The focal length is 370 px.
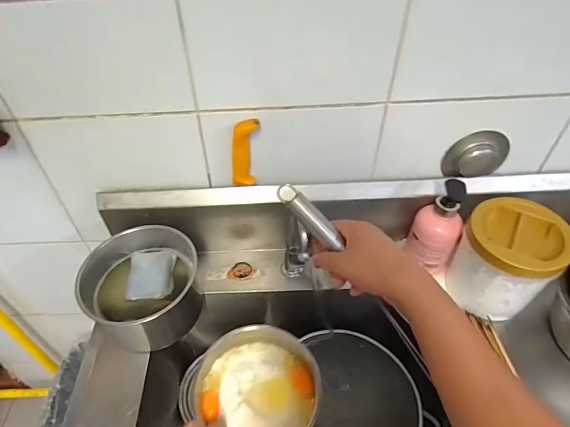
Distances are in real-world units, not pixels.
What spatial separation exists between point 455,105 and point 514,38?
9.83 inches

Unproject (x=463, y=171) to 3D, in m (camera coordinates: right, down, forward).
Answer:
(0.319, -0.077, 0.693)

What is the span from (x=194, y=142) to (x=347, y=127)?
0.27 m

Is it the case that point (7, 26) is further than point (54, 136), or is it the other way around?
point (54, 136)

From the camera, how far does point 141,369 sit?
59.3 centimetres

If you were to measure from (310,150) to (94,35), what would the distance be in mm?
383

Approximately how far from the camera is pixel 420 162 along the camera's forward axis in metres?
0.69

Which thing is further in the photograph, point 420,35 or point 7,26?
point 420,35

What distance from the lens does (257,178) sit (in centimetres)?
69.0

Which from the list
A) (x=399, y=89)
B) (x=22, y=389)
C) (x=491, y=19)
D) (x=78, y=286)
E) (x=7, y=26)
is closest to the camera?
(x=7, y=26)

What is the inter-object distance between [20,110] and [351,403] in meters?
0.77

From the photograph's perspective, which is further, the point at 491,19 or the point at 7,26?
the point at 491,19

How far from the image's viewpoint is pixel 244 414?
19.73 inches

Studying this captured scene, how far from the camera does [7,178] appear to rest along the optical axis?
72.2 centimetres

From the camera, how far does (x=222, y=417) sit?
509 mm

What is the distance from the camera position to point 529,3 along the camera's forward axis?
0.70 meters

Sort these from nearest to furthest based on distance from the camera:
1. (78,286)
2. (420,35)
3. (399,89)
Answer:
(78,286) → (420,35) → (399,89)

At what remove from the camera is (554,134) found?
2.180 ft

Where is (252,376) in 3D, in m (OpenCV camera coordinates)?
(-0.049, 0.237, 0.536)

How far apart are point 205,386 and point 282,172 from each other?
384mm

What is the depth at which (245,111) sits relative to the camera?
1.988ft

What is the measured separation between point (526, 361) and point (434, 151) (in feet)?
1.35

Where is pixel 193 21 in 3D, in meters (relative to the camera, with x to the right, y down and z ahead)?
(-0.127, -0.266, 0.502)
